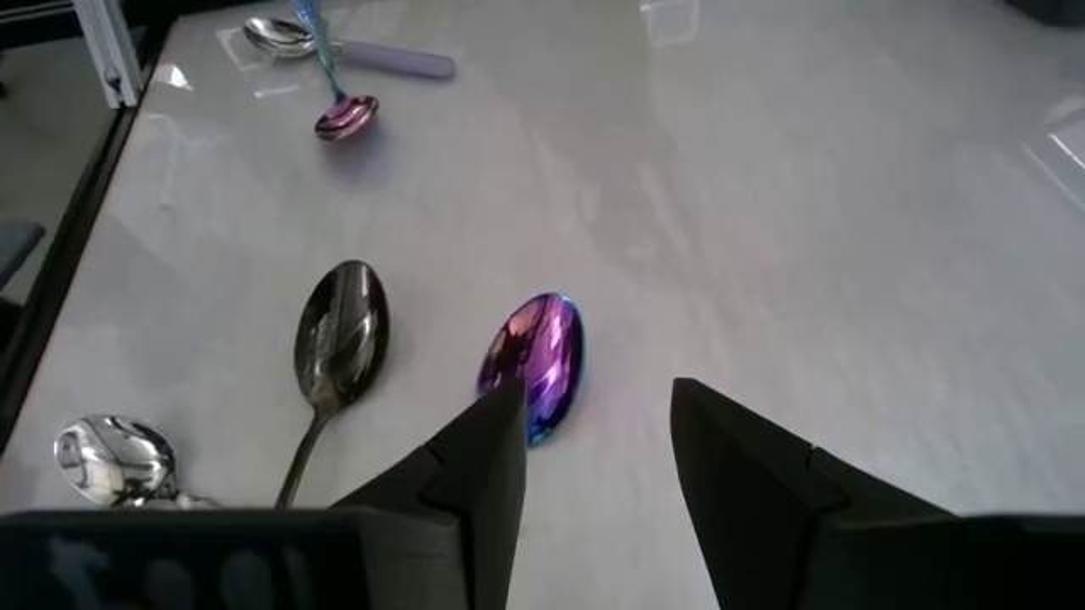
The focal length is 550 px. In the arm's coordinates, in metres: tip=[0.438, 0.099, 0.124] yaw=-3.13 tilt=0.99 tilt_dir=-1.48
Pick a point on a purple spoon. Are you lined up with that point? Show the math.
Purple spoon: pixel (538, 360)
Going straight down, the gripper lands at: (620, 542)
Offset right in the picture: about -0.027 m
Offset up in the picture: about 0.063 m
Picture right, in the arm's axes = (cos(yaw), sin(yaw)) = (cos(-3.13), sin(-3.13)) = (-1.000, -0.012)
Picture up, in the arm's axes = (-sin(yaw), cos(yaw)) = (0.012, -1.000)
Move = offset right * picture right + offset up * picture up = -0.027 * (-1.000, -0.012) + 0.063 * (0.012, -1.000) = (0.028, -0.063) m
Target = tip + move = (0.438, 0.099) + (0.028, -0.063) = (0.466, 0.036) m
Distance to move = sqrt(0.028^2 + (-0.063)^2) = 0.069 m
Lined up (within 0.02 m)? 0.069 >= 0.02, so no
